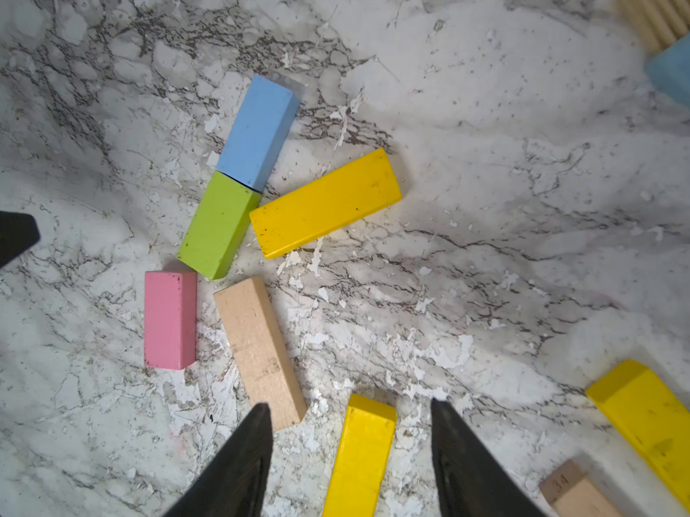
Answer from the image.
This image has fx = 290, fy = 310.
**Question:** Which is further off, the spot at (337,282) or the spot at (66,269)? Format: JSON
**Answer:** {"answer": "spot at (66,269)"}

**Question:** Give the depth of the spot at (642,347) relative to the camera. Answer in metres. Round it. Format: JSON
**Answer:** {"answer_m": 0.16}

**Question:** How far is the spot at (642,347) away from the spot at (66,269), in metres? Round it. Format: JSON
**Answer:** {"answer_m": 0.39}

**Question:** What's the depth of the spot at (624,156) in this frame, in metres? Round it. Format: JSON
**Answer:** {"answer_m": 0.16}

**Question:** How far is the spot at (397,499) from me, looking through this camera, in metres? Round it. Format: JSON
**Answer:** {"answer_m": 0.19}

**Question:** Tell me the distance between the camera and the spot at (265,300). Answer in metres. Round it. Format: JSON
**Answer:** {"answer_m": 0.19}

**Question:** What depth does the camera see the spot at (686,256) at, in metres? Round it. Format: JSON
**Answer:** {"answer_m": 0.16}

